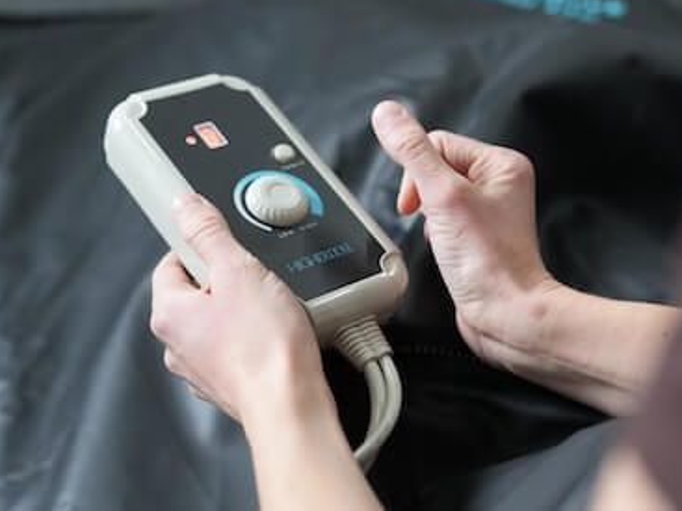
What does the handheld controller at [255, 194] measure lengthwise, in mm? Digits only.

155

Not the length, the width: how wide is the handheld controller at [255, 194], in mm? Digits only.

82

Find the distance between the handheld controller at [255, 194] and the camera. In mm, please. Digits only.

928

